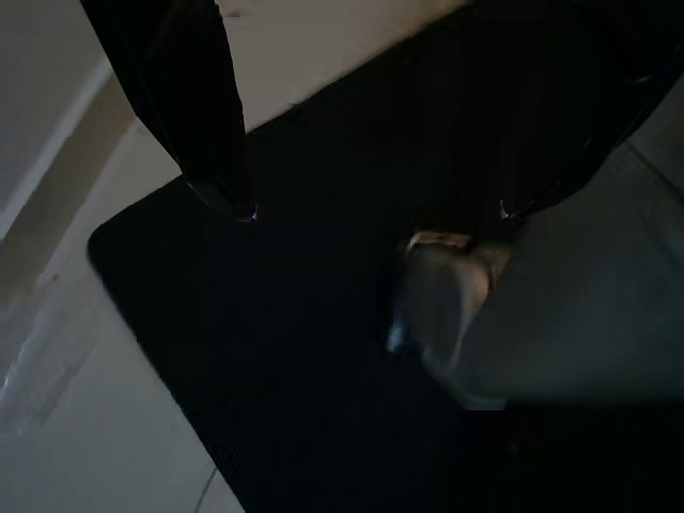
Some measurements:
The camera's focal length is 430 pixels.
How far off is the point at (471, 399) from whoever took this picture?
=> approx. 268 mm
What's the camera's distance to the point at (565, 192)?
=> approx. 95 mm
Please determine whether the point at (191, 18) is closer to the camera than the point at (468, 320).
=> yes
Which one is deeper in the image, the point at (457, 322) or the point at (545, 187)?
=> the point at (457, 322)
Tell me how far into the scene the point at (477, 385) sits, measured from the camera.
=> approx. 253 mm
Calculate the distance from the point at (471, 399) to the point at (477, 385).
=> approx. 20 mm
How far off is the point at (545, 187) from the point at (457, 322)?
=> approx. 172 mm
